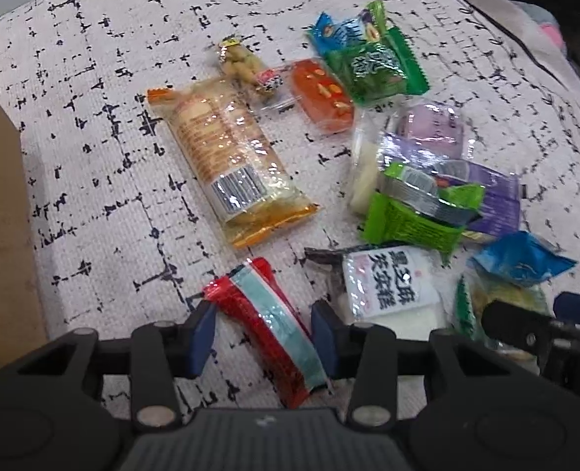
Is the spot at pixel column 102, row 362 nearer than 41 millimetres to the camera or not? Nope.
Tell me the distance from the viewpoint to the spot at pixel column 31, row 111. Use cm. 18.6
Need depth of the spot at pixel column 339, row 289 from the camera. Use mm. 165
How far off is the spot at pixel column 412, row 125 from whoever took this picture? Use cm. 21.2
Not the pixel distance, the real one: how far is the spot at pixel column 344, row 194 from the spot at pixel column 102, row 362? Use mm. 154
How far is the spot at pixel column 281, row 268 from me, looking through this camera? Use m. 0.184
